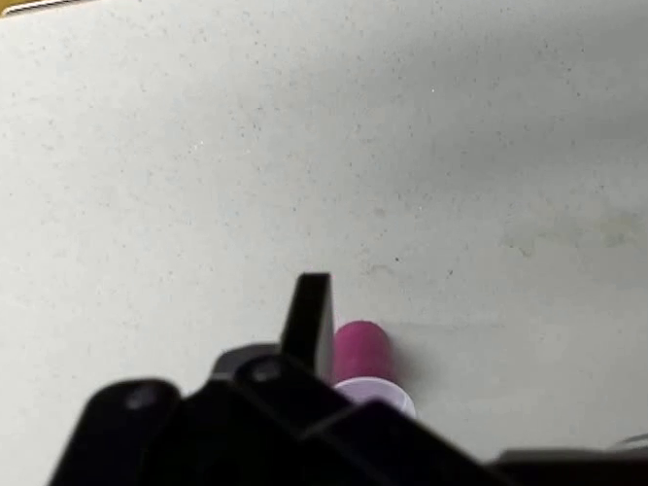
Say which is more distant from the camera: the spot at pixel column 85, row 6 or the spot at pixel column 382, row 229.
spot at pixel column 382, row 229

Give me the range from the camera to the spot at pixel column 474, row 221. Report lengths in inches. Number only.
26.8

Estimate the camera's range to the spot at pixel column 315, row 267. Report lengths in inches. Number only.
27.8

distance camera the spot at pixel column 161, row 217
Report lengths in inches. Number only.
26.9

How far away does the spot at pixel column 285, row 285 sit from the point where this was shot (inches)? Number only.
28.2

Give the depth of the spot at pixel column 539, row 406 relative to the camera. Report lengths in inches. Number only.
30.7

